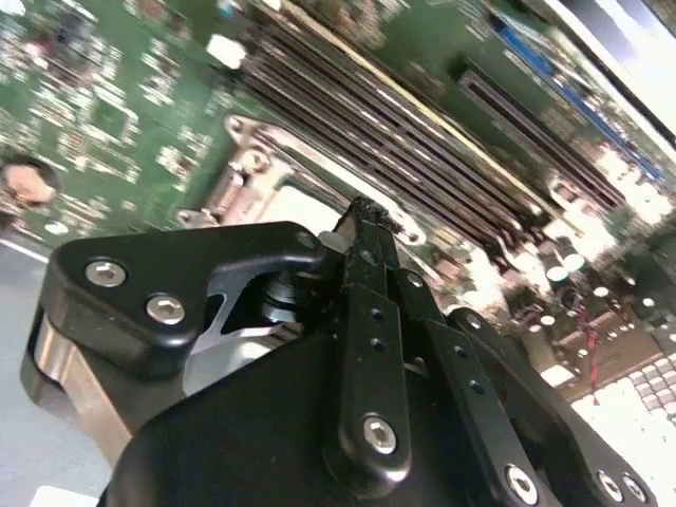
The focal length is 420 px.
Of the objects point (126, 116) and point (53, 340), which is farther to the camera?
point (126, 116)

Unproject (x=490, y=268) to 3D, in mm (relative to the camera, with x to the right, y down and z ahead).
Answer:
(78, 9, 210)

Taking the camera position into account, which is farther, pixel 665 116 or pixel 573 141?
pixel 573 141

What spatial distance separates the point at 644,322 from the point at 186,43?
0.235 meters

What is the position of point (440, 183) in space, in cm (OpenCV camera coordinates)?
(4.5, -2.9, 17.9)

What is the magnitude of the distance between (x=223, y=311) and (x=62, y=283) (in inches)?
1.38

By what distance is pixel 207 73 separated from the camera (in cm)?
15.8

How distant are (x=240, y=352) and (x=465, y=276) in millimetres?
134

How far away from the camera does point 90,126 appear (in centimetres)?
17.4

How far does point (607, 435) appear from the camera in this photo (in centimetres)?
19.6

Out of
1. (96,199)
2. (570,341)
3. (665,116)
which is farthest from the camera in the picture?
(570,341)

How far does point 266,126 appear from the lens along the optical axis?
16.9cm

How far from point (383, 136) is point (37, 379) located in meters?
0.137

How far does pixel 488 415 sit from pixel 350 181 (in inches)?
4.89

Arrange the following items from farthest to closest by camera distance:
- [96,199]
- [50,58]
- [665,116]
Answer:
1. [96,199]
2. [50,58]
3. [665,116]

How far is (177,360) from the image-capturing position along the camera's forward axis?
70 millimetres

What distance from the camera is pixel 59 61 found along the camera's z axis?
148mm

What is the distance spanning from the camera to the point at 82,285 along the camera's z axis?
6.7cm

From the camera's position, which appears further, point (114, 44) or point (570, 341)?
point (570, 341)

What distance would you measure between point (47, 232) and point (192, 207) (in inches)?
3.24

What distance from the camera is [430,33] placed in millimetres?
146

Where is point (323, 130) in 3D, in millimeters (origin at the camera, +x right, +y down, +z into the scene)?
(-5, -48, 167)

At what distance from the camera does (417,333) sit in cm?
9.8
